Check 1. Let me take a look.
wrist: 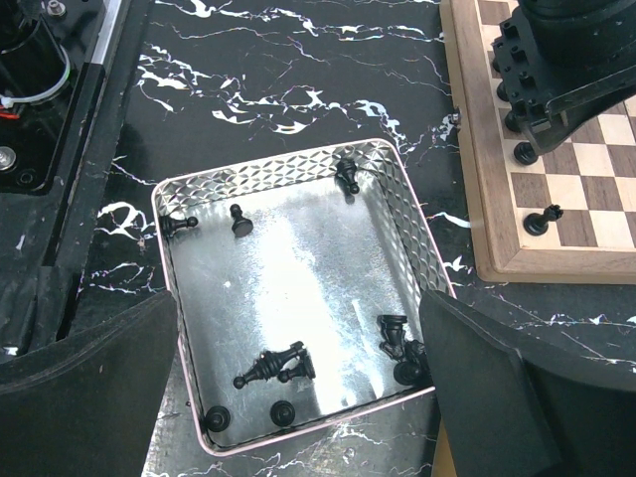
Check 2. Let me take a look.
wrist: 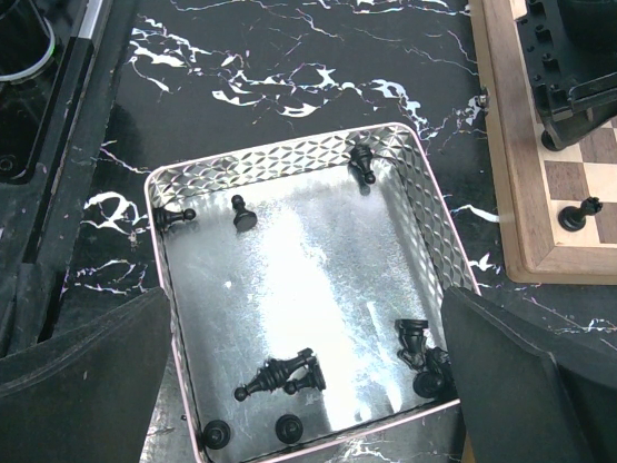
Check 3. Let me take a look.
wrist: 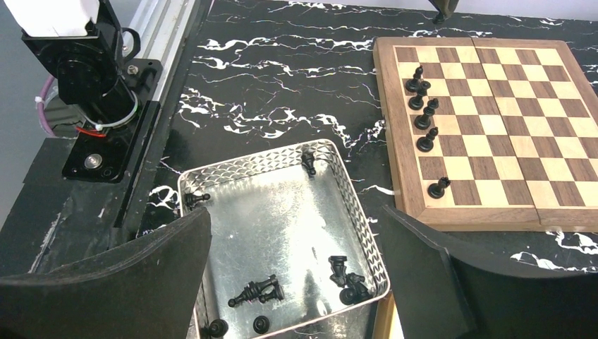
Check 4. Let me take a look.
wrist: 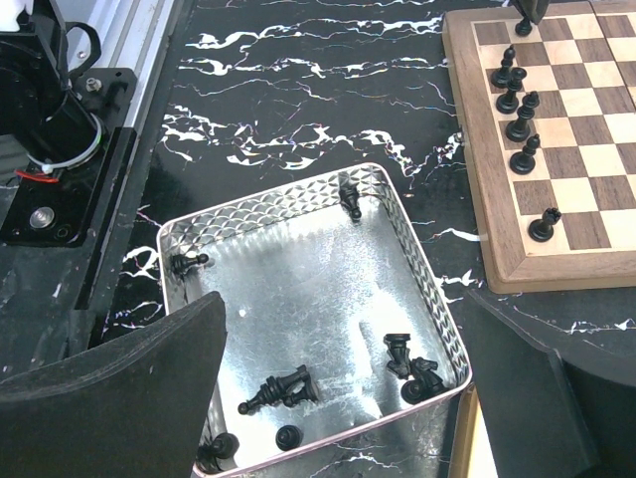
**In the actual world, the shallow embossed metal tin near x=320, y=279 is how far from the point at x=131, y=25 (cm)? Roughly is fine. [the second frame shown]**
About 25 centimetres.

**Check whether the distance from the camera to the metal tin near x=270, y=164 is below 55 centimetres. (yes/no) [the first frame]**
Yes.

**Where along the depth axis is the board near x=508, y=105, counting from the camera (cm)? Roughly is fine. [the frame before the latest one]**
Roughly 40 centimetres from the viewpoint.

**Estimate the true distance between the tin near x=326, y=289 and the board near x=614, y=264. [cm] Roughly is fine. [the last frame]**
Close to 21 centimetres.

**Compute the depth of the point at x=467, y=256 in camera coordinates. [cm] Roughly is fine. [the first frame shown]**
The camera is 34 centimetres from the point at x=467, y=256.

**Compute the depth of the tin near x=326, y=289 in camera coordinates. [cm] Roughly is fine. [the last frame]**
Close to 33 centimetres.

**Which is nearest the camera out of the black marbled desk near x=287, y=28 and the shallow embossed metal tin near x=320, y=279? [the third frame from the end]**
The shallow embossed metal tin is nearer the lens.

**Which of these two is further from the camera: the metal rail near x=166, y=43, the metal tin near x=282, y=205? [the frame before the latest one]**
That would be the metal rail.

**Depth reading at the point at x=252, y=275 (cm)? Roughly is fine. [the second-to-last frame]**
Somewhere near 31 centimetres.

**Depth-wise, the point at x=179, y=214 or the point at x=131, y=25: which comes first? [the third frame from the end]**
Closer: the point at x=179, y=214

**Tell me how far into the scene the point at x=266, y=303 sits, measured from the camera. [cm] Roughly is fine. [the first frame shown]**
Maybe 30 centimetres.

